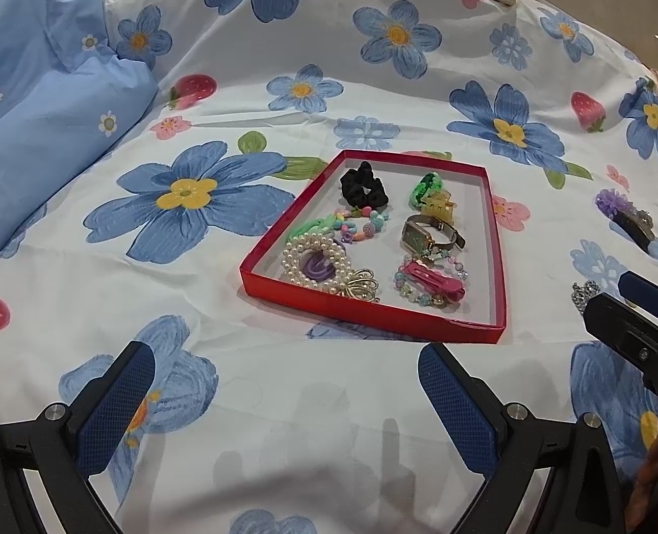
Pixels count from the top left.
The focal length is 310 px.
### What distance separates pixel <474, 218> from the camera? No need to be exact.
13 in or so.

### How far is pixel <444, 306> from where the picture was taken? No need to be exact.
The depth is 10 in.

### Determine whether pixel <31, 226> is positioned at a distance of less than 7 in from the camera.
No.

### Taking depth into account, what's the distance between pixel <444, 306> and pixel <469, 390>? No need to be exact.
That's roughly 7 in.

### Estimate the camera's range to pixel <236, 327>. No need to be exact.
It's about 8 in away.

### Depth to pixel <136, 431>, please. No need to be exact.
Around 5 in.

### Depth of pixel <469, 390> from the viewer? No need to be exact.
Estimated at 3 in.

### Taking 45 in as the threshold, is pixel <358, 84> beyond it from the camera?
No.

